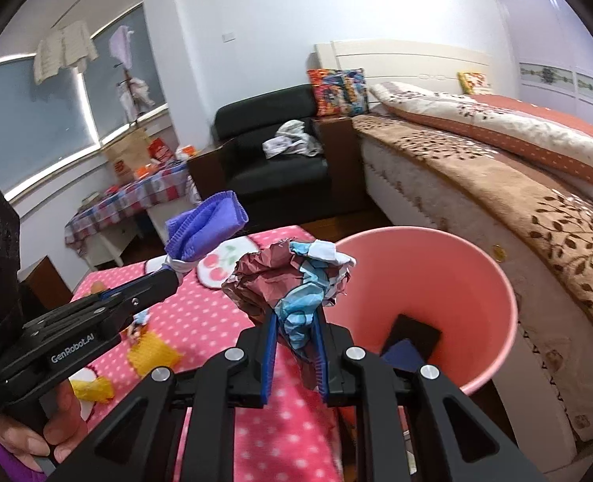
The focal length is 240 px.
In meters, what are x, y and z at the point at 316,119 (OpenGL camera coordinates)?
(0.120, 0.738, -1.334)

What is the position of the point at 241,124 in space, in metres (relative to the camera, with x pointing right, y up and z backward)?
(-0.377, 0.805, -1.509)

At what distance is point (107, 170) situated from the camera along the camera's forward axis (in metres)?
1.844

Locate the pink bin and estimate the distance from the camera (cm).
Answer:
(446, 279), 26.5 cm

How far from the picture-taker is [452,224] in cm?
53.0

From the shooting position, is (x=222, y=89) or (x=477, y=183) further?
(x=222, y=89)

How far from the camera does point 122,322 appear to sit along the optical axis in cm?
9.6

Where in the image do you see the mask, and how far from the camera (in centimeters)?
[203,225], 15.2 centimeters

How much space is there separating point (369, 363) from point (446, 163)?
61.7 centimetres

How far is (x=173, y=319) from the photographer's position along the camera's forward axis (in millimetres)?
283

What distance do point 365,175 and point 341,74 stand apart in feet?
2.497

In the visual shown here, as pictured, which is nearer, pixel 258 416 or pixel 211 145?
pixel 258 416

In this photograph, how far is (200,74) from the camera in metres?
1.433

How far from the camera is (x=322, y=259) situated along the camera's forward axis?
11.5 centimetres

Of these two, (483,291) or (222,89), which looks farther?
(222,89)

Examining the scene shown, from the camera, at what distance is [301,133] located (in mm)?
1348

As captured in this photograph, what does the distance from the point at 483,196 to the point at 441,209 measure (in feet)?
0.659

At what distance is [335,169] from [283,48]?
3.706ft

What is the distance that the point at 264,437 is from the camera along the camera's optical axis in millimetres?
141
